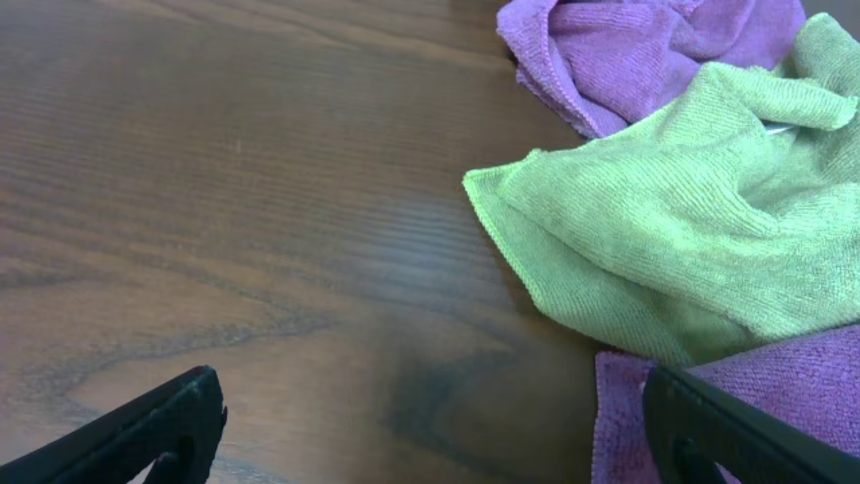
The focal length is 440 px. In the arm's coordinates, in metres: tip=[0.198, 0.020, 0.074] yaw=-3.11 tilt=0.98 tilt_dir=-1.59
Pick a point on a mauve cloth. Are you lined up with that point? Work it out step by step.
Mauve cloth: at (796, 377)
Spot straight below the gripper: (408, 446)
Gap right in the image ≈ 0.131 m
Gap up in the image ≈ 0.019 m
Image right, in the arm's axes = (cos(yaw), sin(yaw)) = (cos(-3.11), sin(-3.11)) = (-1.000, -0.032)
Image up, in the arm's axes = (-sin(yaw), cos(yaw)) = (0.032, -1.000)
Move = gap right · image right + gap up · image up = 0.131 · (-1.000, -0.032) + 0.019 · (0.032, -1.000) = (-0.130, -0.023) m
Goal = tip + move = (0.198, 0.020) + (-0.130, -0.023) = (0.068, -0.003) m
Distance to move = √((-0.130)² + (-0.023)²) = 0.132 m
Lined up (within 0.02 m)? 0.132 ≥ 0.02, so no
